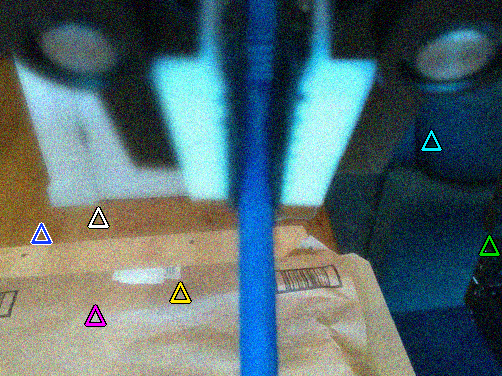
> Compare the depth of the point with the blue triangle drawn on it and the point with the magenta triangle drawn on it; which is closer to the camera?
the point with the magenta triangle drawn on it
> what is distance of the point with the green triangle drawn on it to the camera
54.3 centimeters
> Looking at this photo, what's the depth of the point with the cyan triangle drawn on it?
108.1 centimeters
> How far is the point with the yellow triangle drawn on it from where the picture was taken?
53.3 centimeters
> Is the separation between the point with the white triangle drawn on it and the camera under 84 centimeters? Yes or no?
no
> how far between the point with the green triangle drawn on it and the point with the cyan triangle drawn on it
58.3 centimeters
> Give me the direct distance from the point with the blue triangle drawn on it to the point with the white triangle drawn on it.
22.1 centimeters
